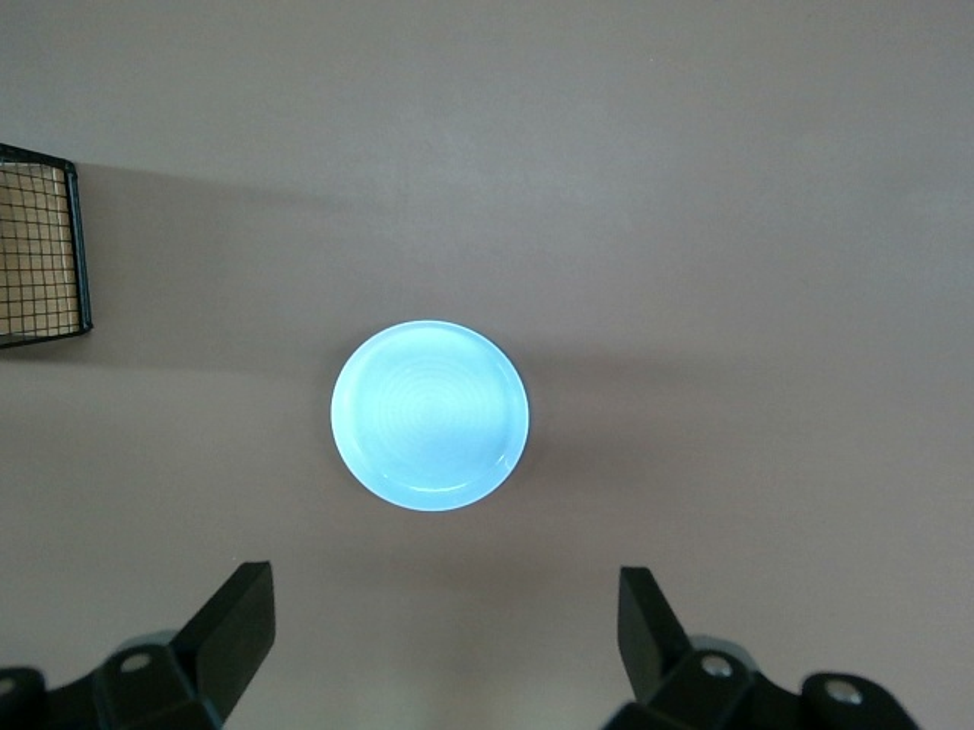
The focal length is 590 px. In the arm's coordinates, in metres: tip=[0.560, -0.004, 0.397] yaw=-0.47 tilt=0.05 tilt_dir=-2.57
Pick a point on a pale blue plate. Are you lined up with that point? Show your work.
Pale blue plate: pixel (428, 402)
Going straight down, the gripper lands at: (486, 362)
Offset right in the image ≈ -0.057 m
Offset up in the image ≈ -0.039 m
Image right, in the arm's axes = (cos(yaw), sin(yaw)) = (cos(-0.47), sin(-0.47)) = (0.892, -0.453)
Image up, in the arm's axes = (-sin(yaw), cos(yaw)) = (0.453, 0.892)
Move = offset right × image right + offset up × image up = -0.057 × (0.892, -0.453) + (-0.039) × (0.453, 0.892) = (-0.069, -0.009) m
Target = tip + move = (0.560, -0.004) + (-0.069, -0.009) = (0.491, -0.013) m
Length of the move = √((-0.069)² + (-0.009)²) = 0.070 m
Lined up (within 0.02 m)? 0.070 ≥ 0.02, so no
